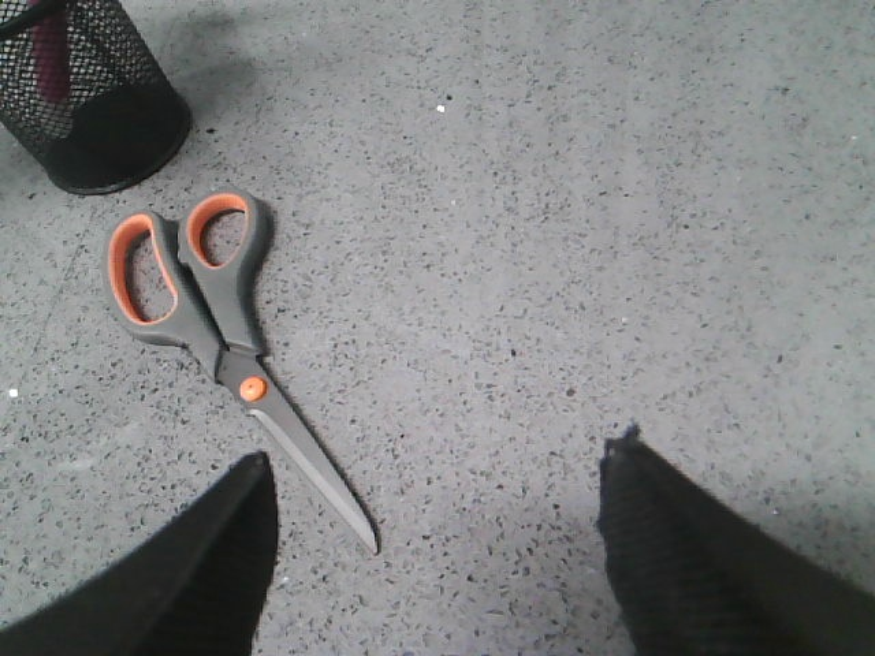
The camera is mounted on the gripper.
Along the approach direction, how far must the gripper still advance to reach the bin at (96, 101)?
Roughly 24.8 centimetres

how much do we translate the arm in the plane perpendicular to the gripper's axis to target the bin at (96, 101)
Left 16.6 centimetres and up 5.2 centimetres

How far forward, along the gripper's axis, is the scissors at (205, 295) from the tips of the jaws?
Roughly 18.1 centimetres

Left or right of the gripper: the scissors at (205, 295)?
Left

